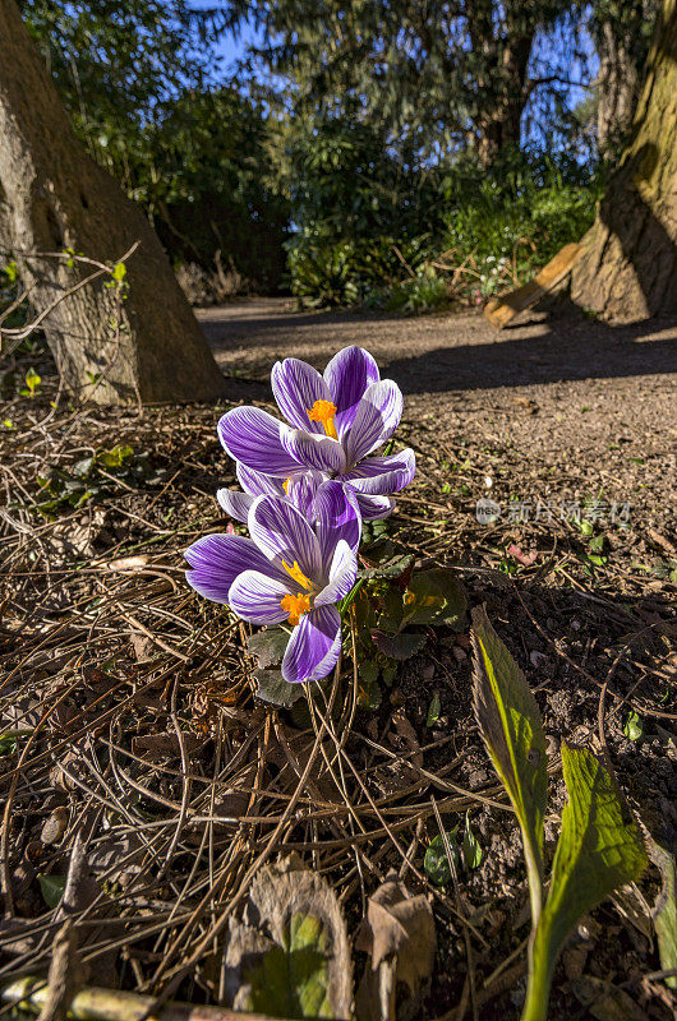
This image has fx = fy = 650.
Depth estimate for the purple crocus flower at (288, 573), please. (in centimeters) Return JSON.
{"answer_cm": 22.3}

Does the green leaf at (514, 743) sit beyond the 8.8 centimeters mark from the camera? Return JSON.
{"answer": true}

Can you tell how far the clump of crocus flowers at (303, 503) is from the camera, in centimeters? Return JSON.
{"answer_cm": 22.0}

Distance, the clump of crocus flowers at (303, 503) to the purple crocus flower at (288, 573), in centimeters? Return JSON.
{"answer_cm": 2.5}

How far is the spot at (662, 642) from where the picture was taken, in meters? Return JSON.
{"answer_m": 0.263}

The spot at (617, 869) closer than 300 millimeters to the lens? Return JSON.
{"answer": true}

